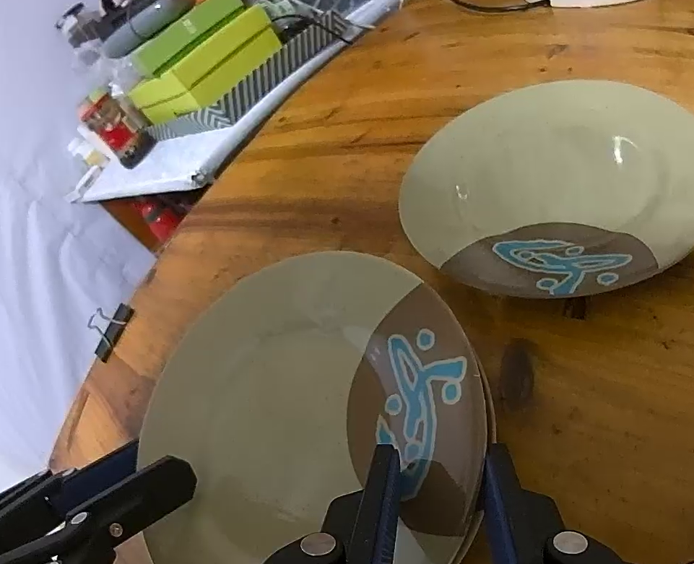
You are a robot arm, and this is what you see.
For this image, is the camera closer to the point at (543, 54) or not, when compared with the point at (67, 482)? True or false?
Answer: false
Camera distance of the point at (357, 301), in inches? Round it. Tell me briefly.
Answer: Maybe 7 in.
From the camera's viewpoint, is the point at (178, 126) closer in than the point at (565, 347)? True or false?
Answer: false
